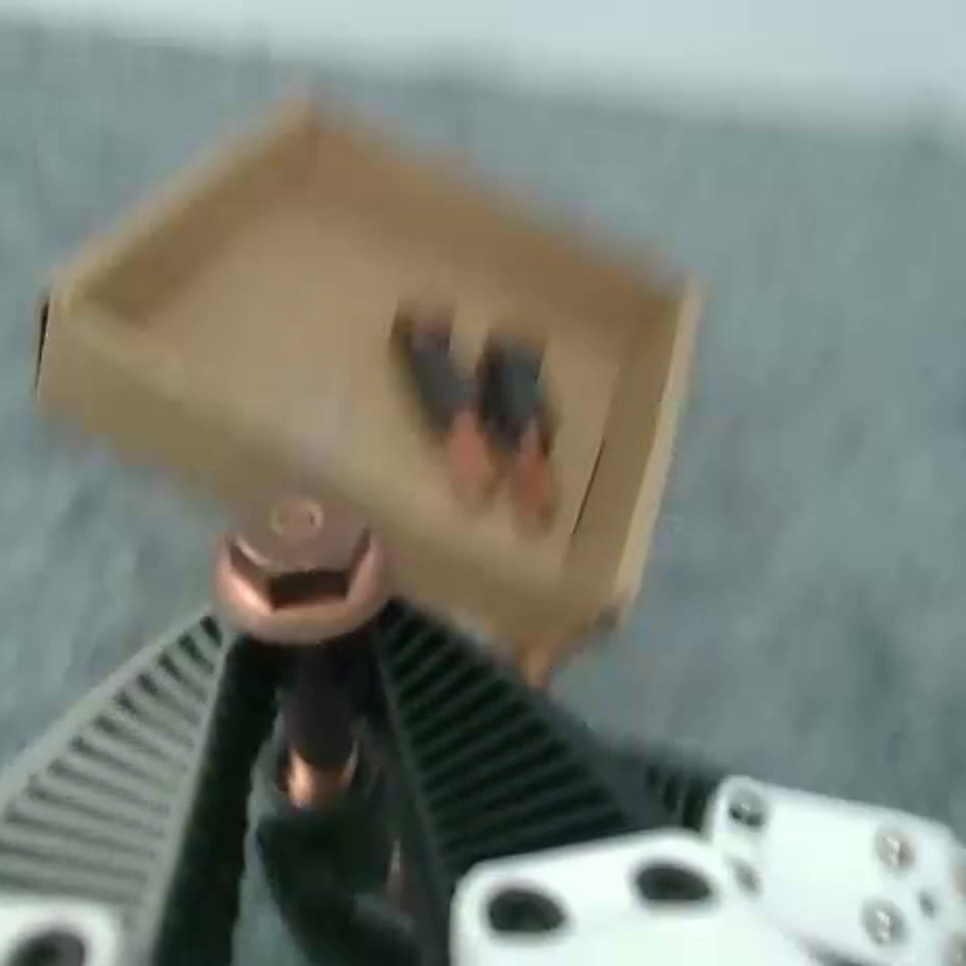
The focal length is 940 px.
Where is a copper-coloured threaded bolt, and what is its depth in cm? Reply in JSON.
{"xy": [302, 571], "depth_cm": 10.9}
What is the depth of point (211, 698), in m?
0.101
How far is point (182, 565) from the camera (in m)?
0.209
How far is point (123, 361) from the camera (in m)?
0.213
